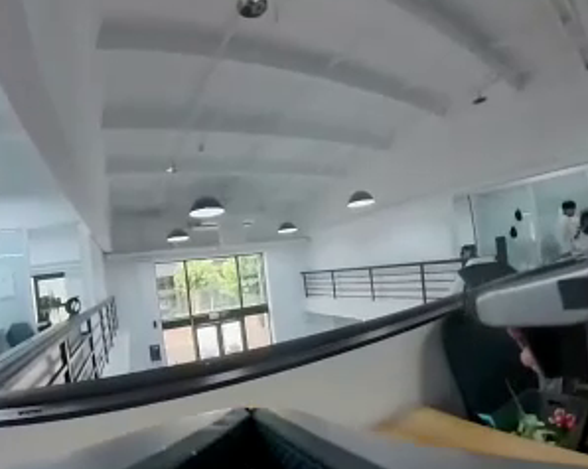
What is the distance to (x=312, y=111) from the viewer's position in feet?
16.251

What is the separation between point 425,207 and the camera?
6.363m

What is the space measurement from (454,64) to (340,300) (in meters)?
5.130

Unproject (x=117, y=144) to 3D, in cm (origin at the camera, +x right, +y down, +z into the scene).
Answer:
(-285.3, -155.2, 436.0)

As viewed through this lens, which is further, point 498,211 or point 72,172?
point 498,211

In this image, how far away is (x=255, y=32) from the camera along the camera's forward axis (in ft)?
10.086

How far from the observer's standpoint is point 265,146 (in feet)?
17.910

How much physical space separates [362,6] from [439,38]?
1254mm

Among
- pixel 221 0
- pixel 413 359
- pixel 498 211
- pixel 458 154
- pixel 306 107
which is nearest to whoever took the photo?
pixel 413 359

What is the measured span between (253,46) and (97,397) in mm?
3828

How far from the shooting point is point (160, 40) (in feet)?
9.114

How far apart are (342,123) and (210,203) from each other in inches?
117.56

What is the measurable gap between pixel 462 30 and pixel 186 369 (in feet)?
14.516

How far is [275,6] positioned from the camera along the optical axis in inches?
107.97

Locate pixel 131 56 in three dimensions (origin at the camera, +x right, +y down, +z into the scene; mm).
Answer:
(-1762, -2075, 2858)

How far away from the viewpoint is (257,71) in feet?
12.218

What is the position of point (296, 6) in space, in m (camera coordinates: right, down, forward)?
(0.082, -2.397, 2.796)

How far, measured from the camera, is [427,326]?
934 millimetres

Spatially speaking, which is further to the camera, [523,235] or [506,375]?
[523,235]

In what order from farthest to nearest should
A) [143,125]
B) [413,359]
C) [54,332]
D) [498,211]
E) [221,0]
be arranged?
1. [498,211]
2. [143,125]
3. [221,0]
4. [54,332]
5. [413,359]

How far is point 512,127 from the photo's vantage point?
194.49 inches

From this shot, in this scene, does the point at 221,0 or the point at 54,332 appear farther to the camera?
the point at 221,0

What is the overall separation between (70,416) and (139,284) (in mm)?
6712
